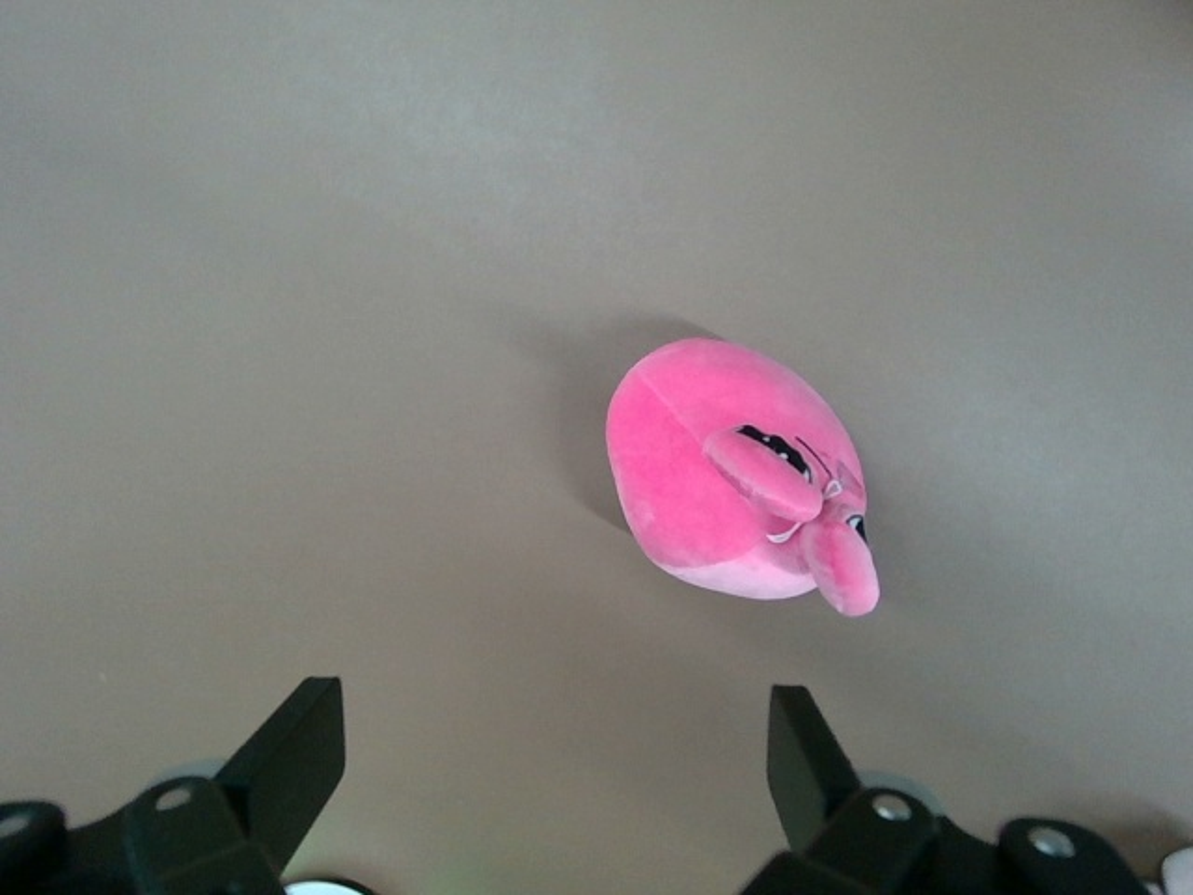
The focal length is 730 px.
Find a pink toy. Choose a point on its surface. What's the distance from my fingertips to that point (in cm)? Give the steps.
Where the fingertips would meet: pixel (556, 728), depth ≈ 16.4 cm
Pink toy: pixel (735, 461), depth ≈ 35.3 cm
Ahead = object depth - fingertip depth = 35.3 - 16.4 = 18.9 cm
Right of the fingertips ≈ 7.5 cm
Down from the fingertips ≈ -5.9 cm
Total distance = sqrt(ahead^2 + right^2 + down^2) = sqrt(18.9^2 + 7.5^2 + (-5.9)^2) = 21.2 cm
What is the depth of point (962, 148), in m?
0.475
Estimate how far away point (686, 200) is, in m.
0.494
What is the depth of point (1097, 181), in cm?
47.4
